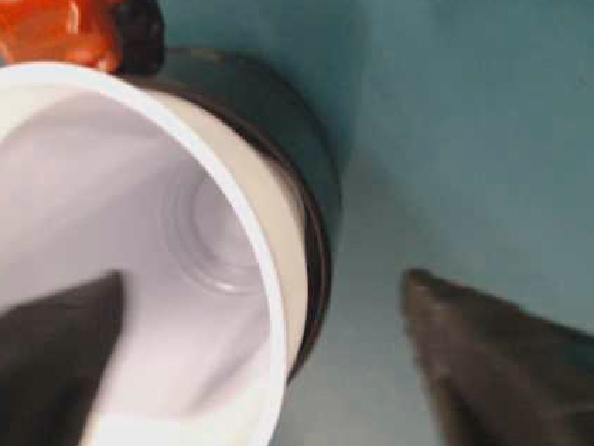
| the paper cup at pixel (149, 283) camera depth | 21.0 cm. |
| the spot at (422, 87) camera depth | 21.7 cm. |
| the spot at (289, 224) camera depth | 14.8 cm. |
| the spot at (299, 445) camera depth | 24.8 cm. |
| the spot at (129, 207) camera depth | 20.4 cm. |
